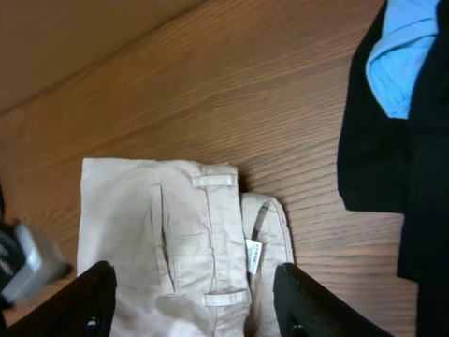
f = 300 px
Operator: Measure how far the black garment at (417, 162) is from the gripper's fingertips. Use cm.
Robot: 28 cm
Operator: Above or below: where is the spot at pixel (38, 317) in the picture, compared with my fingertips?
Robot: Below
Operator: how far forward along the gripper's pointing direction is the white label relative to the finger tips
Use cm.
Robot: 21 cm
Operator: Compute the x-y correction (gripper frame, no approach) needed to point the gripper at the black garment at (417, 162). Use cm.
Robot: Right 21 cm, down 4 cm
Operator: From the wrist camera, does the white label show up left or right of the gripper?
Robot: Right
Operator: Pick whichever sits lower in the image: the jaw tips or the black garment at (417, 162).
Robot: The jaw tips
